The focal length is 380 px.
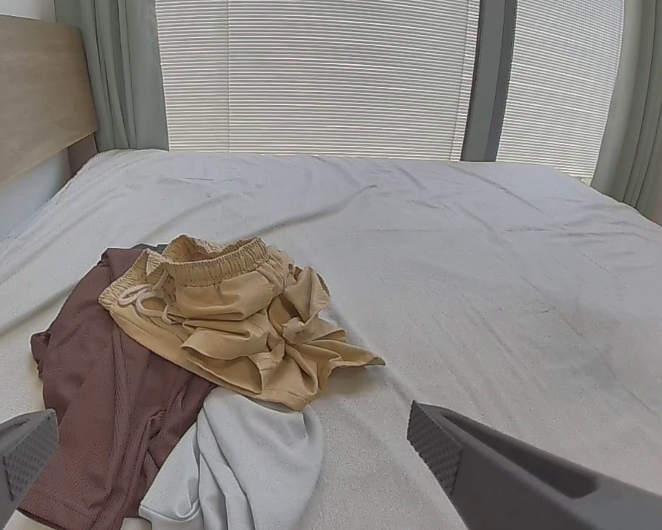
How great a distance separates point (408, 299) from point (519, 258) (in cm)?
33.7

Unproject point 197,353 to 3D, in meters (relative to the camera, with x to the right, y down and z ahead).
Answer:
(-0.133, 0.094, 0.371)

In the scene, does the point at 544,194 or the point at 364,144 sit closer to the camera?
the point at 544,194

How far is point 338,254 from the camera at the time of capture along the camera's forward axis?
72.8cm

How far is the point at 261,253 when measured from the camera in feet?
1.418

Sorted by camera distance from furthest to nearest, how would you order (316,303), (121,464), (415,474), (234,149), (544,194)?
1. (234,149)
2. (544,194)
3. (316,303)
4. (415,474)
5. (121,464)

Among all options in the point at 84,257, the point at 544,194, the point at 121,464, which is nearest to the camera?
the point at 121,464

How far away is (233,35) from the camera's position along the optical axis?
122.1 centimetres

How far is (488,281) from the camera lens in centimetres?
70.6

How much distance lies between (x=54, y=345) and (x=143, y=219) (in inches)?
17.60

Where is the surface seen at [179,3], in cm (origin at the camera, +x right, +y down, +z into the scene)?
(-50.7, -96.4, 110.8)

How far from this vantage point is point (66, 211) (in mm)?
721

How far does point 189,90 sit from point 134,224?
803 mm

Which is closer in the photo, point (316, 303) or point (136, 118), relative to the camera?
point (316, 303)

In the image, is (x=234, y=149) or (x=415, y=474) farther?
(x=234, y=149)

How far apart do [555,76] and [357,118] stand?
0.974 metres

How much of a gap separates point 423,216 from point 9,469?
0.948 meters

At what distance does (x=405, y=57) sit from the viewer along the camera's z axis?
1.439 metres

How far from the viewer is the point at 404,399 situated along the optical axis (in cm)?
44.9

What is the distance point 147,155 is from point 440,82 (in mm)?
1238

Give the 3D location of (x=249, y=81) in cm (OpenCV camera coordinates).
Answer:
(-28.5, -70.0, 131.5)

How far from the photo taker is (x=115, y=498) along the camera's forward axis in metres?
0.255

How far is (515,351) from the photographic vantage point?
0.547 metres
